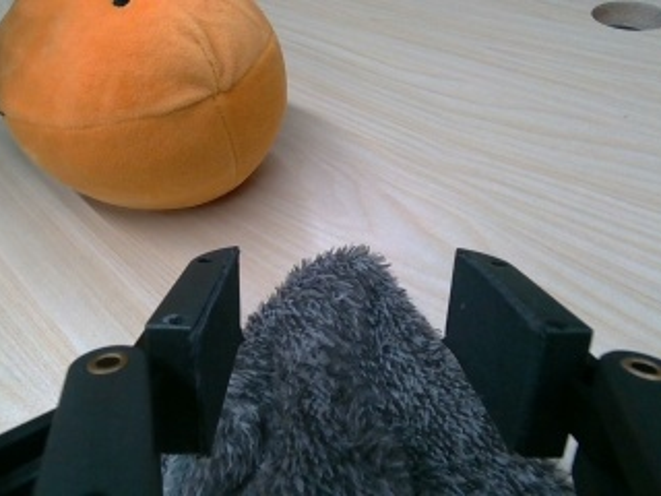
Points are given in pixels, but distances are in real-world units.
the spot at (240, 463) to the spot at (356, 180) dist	6.0 inches
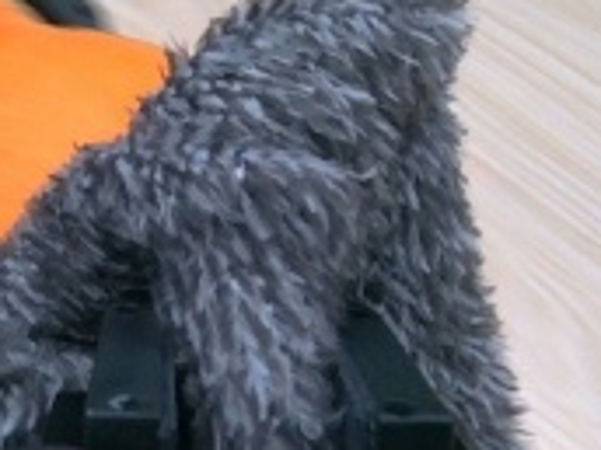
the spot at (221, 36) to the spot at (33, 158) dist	1.7 inches
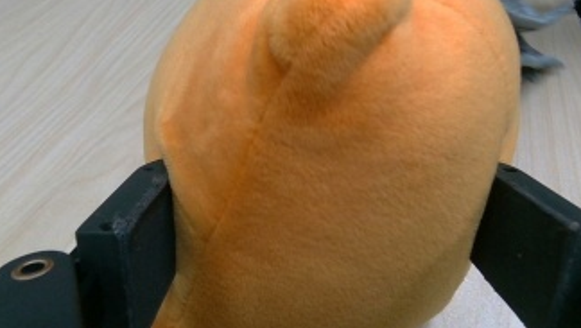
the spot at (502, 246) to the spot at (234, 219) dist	2.2 inches
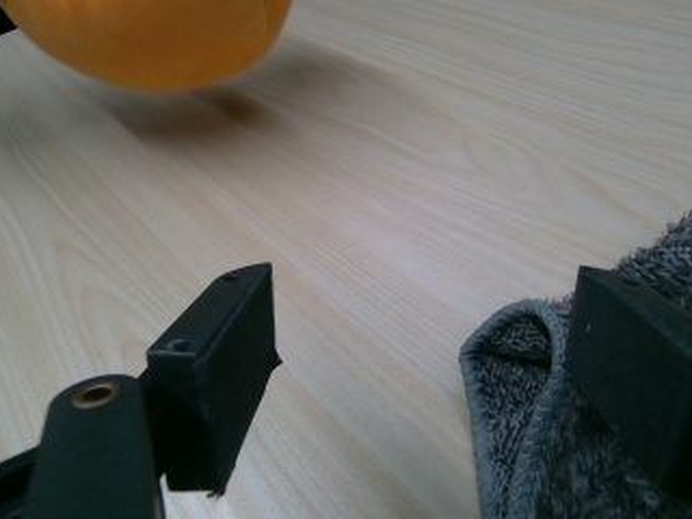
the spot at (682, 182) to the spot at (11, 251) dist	12.4 inches
